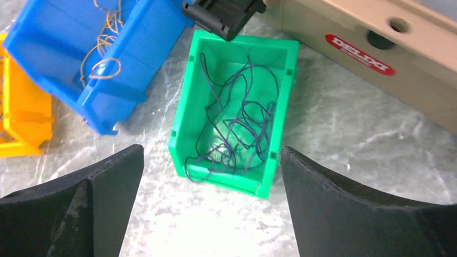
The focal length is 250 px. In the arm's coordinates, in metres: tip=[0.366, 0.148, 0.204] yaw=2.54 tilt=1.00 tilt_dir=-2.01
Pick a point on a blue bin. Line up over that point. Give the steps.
Blue bin: at (49, 42)
Where the gripper would land: (251, 148)
Gap right in the image ≈ -0.276 m
Gap up in the image ≈ 0.149 m
Image right, in the arm's axes = (cos(yaw), sin(yaw)) = (cos(2.54), sin(2.54)) = (-0.824, 0.566)
Image up, in the arm's axes = (-sin(yaw), cos(yaw)) = (-0.566, -0.824)
Move = gap right × image right + gap up × image up = -0.276 × (-0.824, 0.566) + 0.149 × (-0.566, -0.824) = (0.143, -0.279) m
New position = tip + move = (0.366, 0.148) + (0.143, -0.279) = (0.509, -0.131) m
Distance to move = √(0.143² + (-0.279)²) = 0.314 m
Lined up to begin with (within 0.02 m)? 0.314 ≥ 0.02, so no
